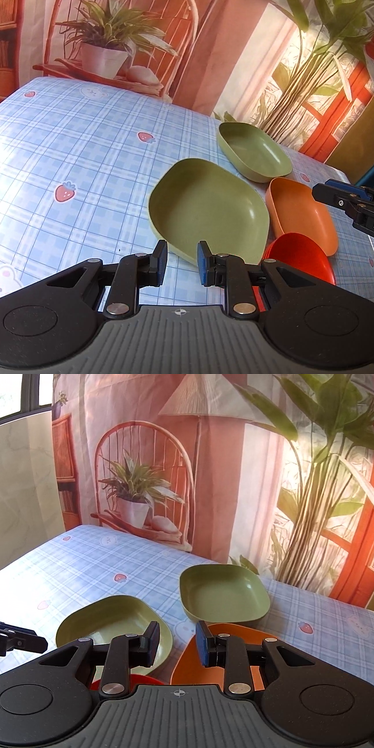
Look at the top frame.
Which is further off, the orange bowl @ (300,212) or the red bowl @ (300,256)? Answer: the orange bowl
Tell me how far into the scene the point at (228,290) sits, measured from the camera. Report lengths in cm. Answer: 6.9 centimetres
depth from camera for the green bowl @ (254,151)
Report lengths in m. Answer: 0.412 metres
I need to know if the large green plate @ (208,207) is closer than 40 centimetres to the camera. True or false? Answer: true
